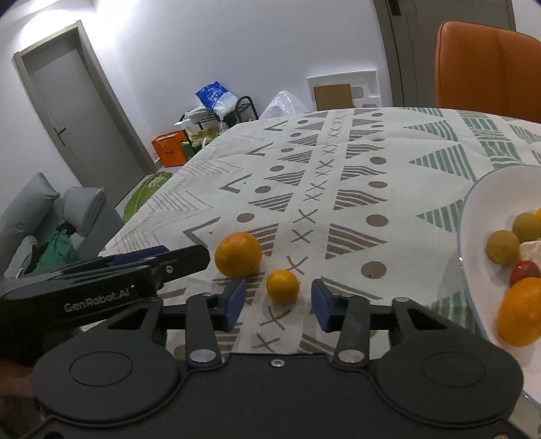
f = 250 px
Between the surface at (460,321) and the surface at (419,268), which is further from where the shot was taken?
The surface at (419,268).
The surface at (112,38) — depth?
155.8 cm.
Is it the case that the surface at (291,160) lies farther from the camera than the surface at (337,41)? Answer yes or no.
No.
